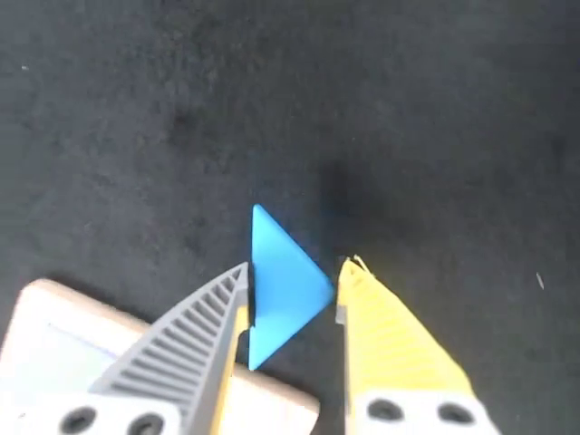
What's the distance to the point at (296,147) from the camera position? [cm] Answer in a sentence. The estimated depth of the point at (296,147) from the camera is 12.8 cm.
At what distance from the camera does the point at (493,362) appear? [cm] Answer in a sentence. Relative to the camera, the point at (493,362) sits at a depth of 14.3 cm.
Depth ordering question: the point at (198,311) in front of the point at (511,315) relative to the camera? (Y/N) Y
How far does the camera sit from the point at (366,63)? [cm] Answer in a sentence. As far as I can tell, the point at (366,63) is 12.1 cm from the camera.
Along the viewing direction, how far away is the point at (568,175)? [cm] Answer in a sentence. Seen from the camera, the point at (568,175) lies at a depth of 12.6 cm.
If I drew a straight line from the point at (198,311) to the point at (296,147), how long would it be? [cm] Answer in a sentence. Taking depth into account, the point at (198,311) and the point at (296,147) are 5.8 cm apart.
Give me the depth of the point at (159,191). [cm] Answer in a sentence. From the viewpoint of this photo, the point at (159,191) is 13.6 cm away.
